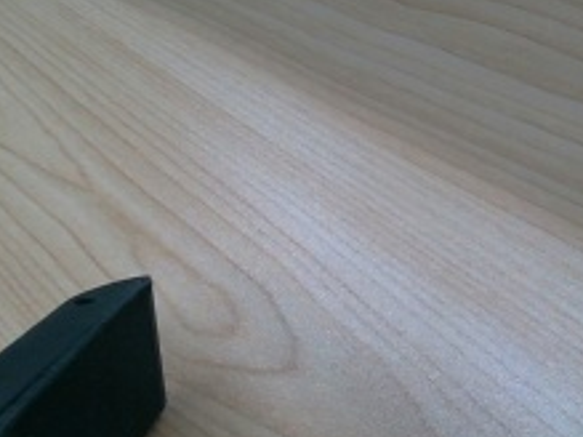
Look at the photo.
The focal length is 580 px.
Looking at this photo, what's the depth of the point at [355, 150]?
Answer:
About 0.137m from the camera.
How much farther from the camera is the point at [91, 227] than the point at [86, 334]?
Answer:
It's 0.059m deeper.
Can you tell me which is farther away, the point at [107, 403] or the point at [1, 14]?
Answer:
The point at [1, 14], I'd say.
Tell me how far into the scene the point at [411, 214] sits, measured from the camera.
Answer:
0.122m or so.
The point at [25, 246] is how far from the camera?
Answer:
Approximately 0.127m.
